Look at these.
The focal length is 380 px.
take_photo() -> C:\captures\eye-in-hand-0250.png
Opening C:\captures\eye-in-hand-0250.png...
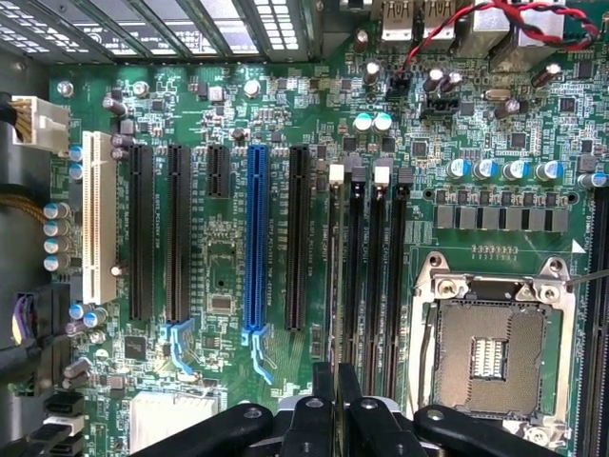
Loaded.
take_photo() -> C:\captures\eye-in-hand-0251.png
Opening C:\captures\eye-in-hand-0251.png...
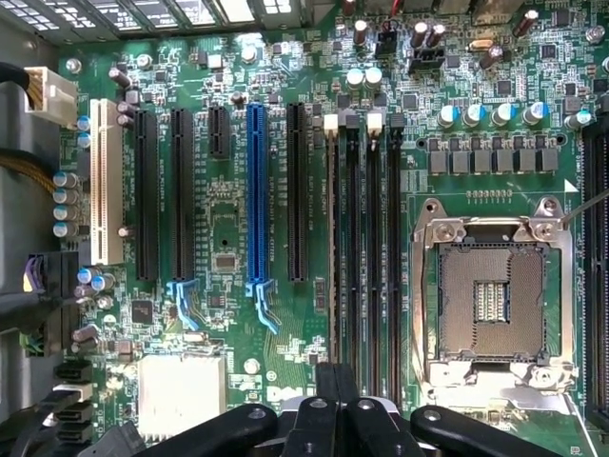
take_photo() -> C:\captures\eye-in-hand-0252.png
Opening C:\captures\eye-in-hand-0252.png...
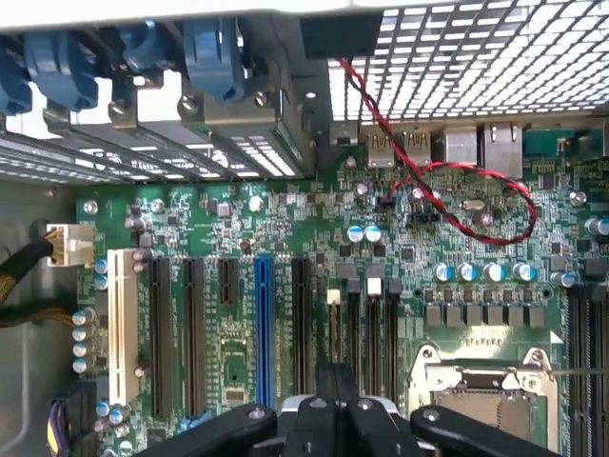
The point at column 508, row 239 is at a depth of 199 mm.
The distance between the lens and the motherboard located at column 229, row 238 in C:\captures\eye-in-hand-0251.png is 202 mm.
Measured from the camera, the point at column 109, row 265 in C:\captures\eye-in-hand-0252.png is 206 mm away.
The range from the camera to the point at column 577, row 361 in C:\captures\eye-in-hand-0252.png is 191 mm.
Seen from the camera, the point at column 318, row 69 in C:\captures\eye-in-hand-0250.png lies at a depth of 185 mm.
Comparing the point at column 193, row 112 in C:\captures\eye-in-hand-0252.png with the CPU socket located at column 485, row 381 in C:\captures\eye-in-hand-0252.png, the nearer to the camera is the point at column 193, row 112 in C:\captures\eye-in-hand-0252.png.
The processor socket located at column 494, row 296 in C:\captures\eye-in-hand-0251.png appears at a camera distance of 186 mm.
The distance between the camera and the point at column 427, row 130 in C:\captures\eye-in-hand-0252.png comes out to 183 mm.
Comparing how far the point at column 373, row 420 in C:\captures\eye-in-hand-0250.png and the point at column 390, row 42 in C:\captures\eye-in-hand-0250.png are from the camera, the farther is the point at column 390, row 42 in C:\captures\eye-in-hand-0250.png.
